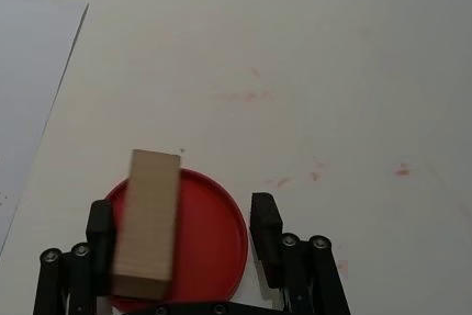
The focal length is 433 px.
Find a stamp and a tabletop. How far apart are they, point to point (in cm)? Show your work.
Stamp: pixel (149, 222), depth ~ 15.9 cm
Tabletop: pixel (325, 103), depth ~ 22.5 cm
Difference in the image plane ~ 9.8 cm
Depth difference = 22.5 - 15.9 = 6.6 cm
Straight-line distance = sqrt(difference in the image plane**2 + depth difference**2) = sqrt(9.8**2 + 6.6**2) = 11.8 cm
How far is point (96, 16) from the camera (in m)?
0.247
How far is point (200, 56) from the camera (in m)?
0.236
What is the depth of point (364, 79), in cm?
23.3
